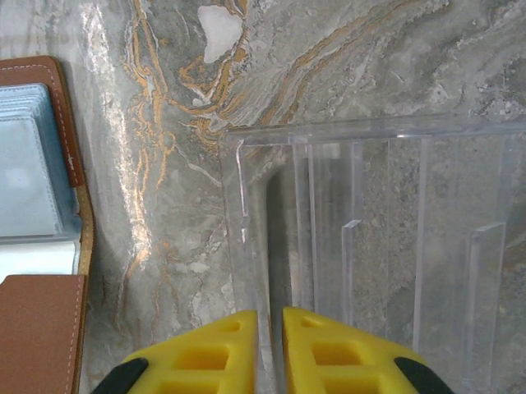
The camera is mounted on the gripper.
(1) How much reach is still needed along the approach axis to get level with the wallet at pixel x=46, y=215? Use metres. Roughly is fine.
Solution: 0.06 metres.
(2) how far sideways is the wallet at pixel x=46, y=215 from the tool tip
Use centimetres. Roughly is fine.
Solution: 10 centimetres left.
